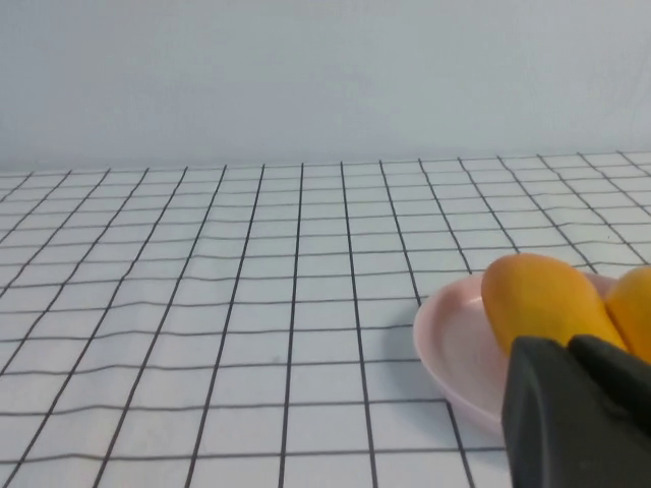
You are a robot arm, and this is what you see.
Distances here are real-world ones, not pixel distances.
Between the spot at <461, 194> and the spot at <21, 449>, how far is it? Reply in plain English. Best guess: 47.0cm.
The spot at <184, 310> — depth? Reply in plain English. The spot at <184, 310> sits about 46.8cm away.
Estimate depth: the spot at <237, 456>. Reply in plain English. 33.3cm from the camera.
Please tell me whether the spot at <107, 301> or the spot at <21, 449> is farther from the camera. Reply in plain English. The spot at <107, 301> is more distant.
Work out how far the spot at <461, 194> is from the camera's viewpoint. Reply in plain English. The depth is 65.0cm.
